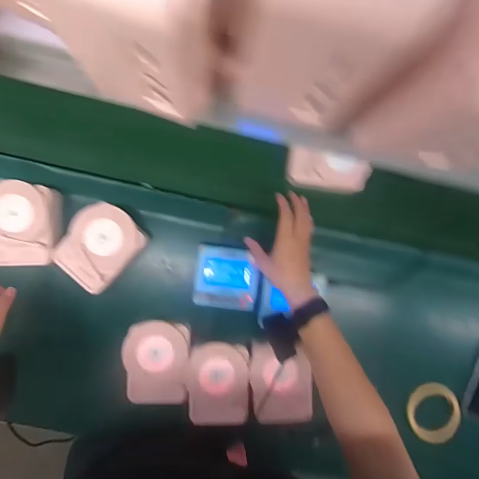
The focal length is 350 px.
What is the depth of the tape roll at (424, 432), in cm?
63.0
